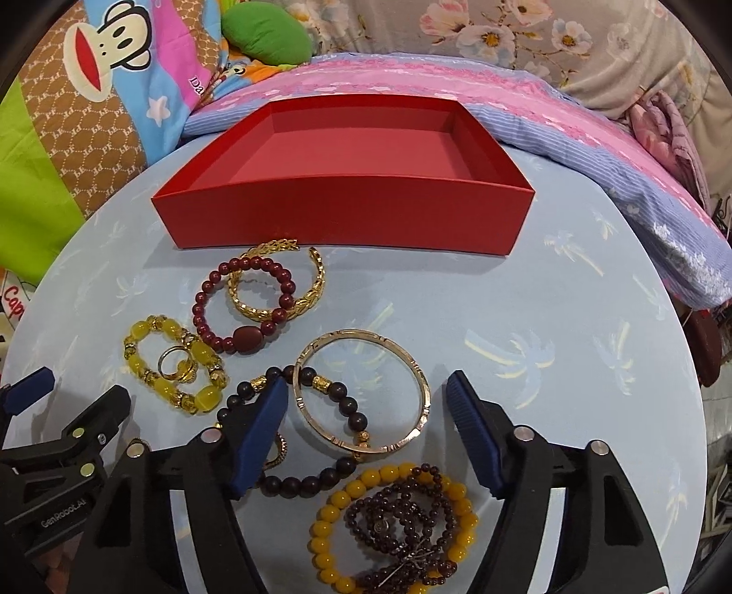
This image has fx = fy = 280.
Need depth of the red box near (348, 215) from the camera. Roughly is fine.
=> approx. 0.15 m
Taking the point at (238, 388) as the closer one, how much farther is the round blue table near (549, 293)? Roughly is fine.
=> approx. 0.03 m
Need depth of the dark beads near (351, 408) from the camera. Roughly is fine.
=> approx. 0.11 m
